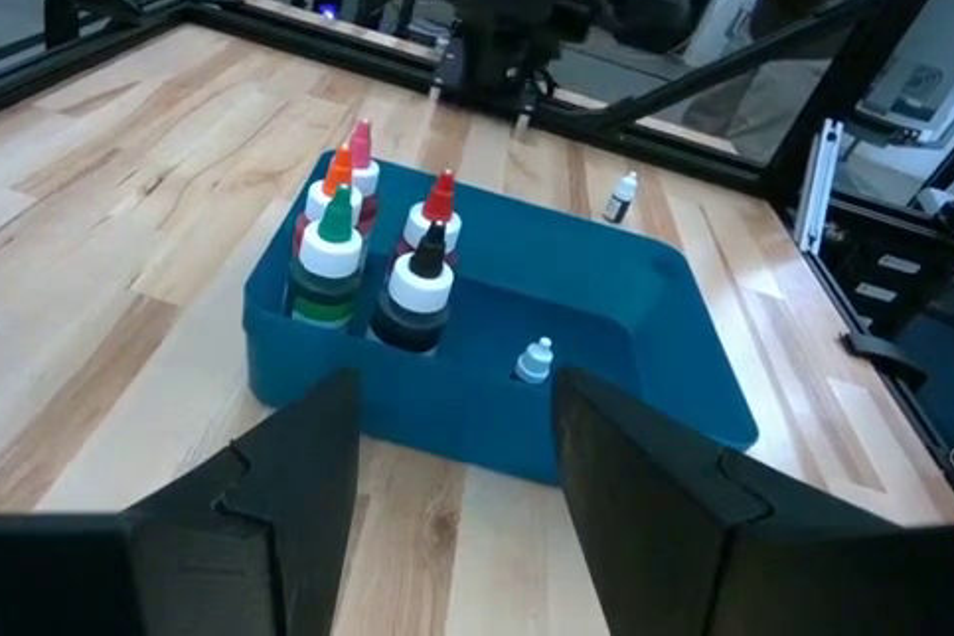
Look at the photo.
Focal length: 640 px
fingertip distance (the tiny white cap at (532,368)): 24.9 cm
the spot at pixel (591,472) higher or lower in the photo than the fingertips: lower
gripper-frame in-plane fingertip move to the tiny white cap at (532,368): right 5.9 cm / down 10.6 cm
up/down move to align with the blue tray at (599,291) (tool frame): down 10.6 cm
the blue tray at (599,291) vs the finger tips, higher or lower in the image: higher
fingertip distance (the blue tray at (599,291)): 37.9 cm
